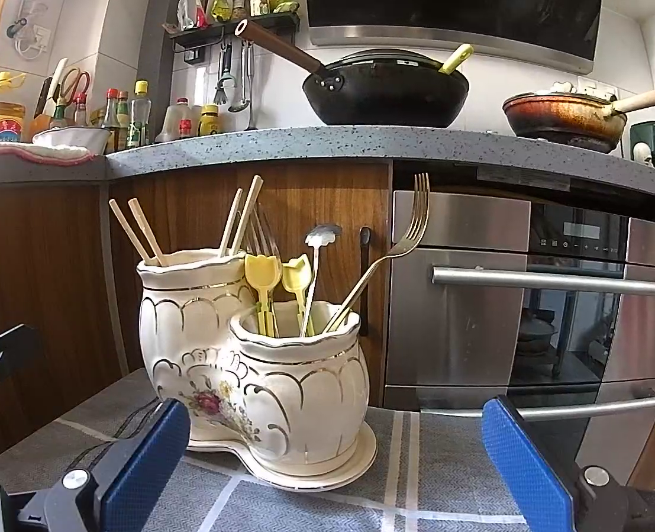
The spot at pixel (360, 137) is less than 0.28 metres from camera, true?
No.

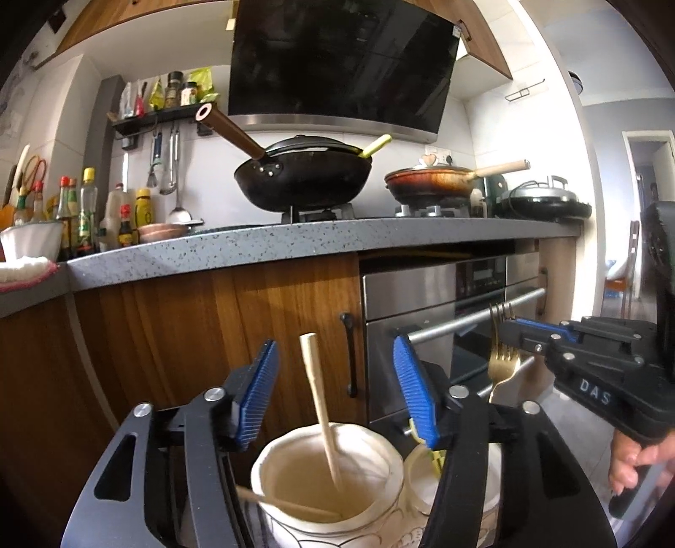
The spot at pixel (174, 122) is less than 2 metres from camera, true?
Yes.

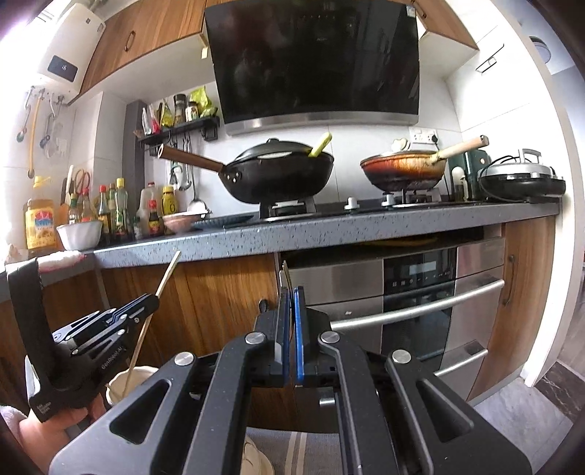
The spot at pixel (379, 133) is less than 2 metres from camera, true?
Yes.

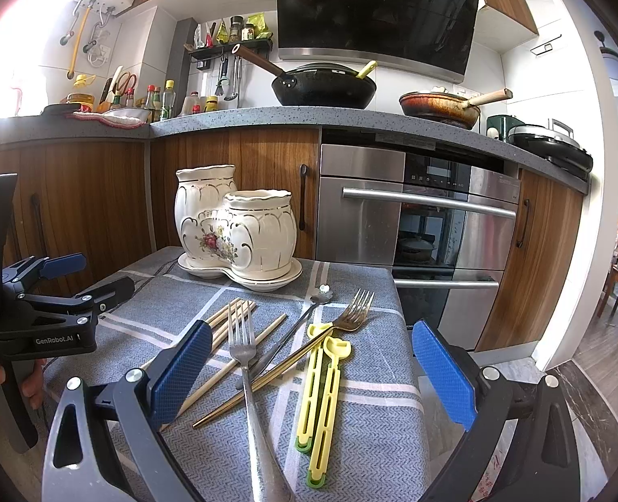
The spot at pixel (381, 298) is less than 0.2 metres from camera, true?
No.

